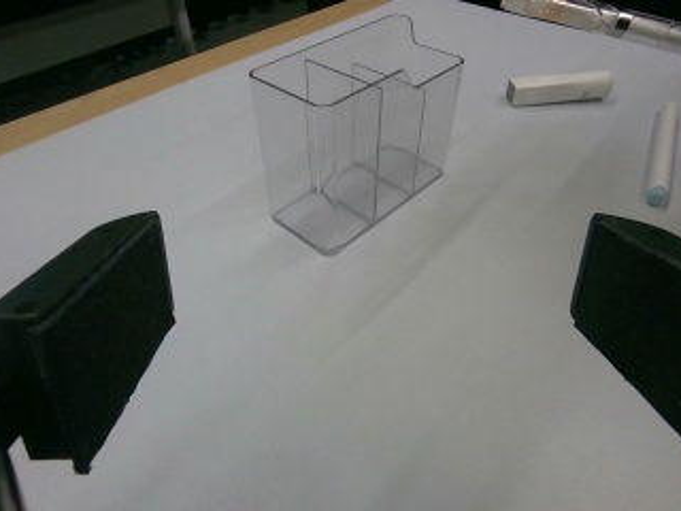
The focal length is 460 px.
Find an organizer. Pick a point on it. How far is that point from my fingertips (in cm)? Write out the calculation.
Where the fingertips would meet: at (379, 263), depth ≈ 11.2 cm
Organizer: at (356, 99), depth ≈ 23.3 cm
Ahead = object depth - fingertip depth = 23.3 - 11.2 = 12.1 cm
Right of the fingertips ≈ -0.1 cm
Down from the fingertips ≈ -8.1 cm
Distance = √(ahead² + right² + down²) = √(12.1² + (-0.1)² + (-8.1)²) = 14.6 cm
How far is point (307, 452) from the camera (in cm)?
20.6
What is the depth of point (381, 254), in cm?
29.3
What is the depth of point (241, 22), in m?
2.427
